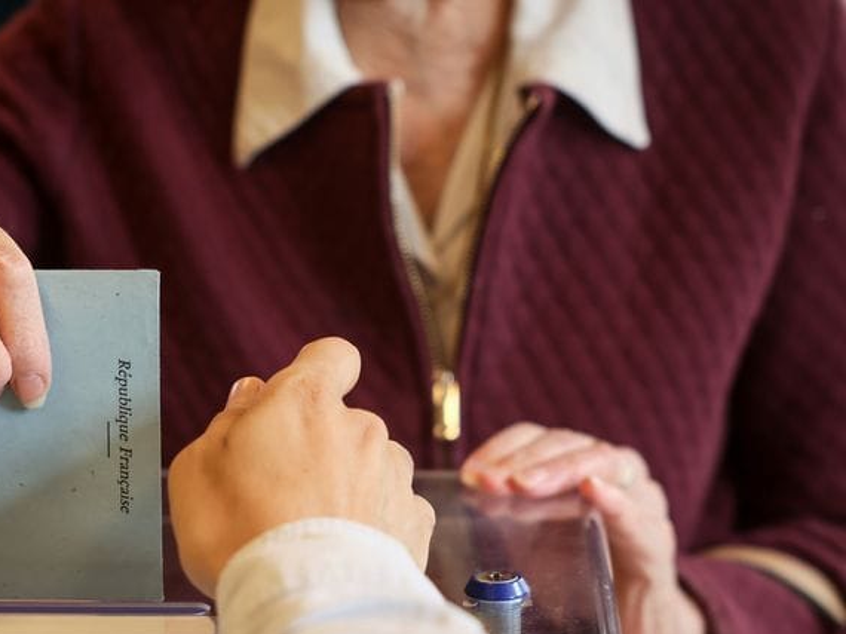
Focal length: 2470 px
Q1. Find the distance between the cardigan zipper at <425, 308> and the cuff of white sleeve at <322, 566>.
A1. approximately 0.50 m

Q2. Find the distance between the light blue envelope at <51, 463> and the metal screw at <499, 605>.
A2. approximately 0.18 m

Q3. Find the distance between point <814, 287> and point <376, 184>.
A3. approximately 0.24 m

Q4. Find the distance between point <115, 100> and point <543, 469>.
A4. approximately 0.35 m

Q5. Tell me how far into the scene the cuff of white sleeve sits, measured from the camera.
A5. approximately 0.81 m

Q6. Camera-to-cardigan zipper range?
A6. approximately 1.29 m

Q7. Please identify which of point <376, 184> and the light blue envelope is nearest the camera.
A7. the light blue envelope

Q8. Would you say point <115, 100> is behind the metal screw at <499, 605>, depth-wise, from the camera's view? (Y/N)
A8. Y

